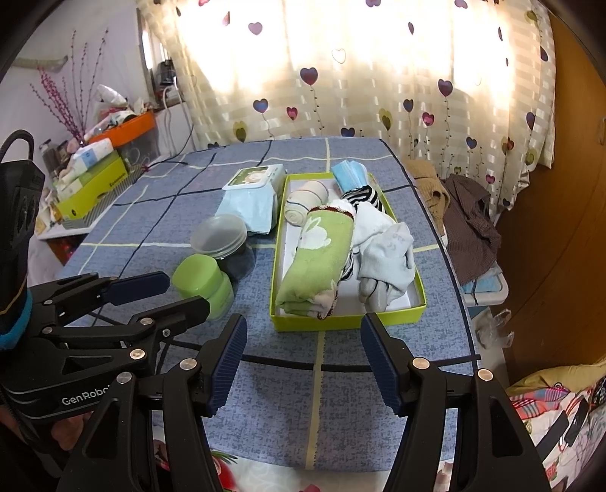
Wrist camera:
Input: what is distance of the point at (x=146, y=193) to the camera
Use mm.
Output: Around 510 mm.
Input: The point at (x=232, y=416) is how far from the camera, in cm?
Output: Depth: 16.7 cm.
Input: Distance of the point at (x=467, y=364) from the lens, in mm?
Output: 174 mm or so.
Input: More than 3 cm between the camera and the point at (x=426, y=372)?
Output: yes
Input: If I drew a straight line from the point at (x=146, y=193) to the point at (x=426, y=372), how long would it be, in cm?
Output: Close to 67.8 cm.
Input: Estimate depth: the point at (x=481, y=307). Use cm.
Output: It's roughly 61.1 cm from the lens.
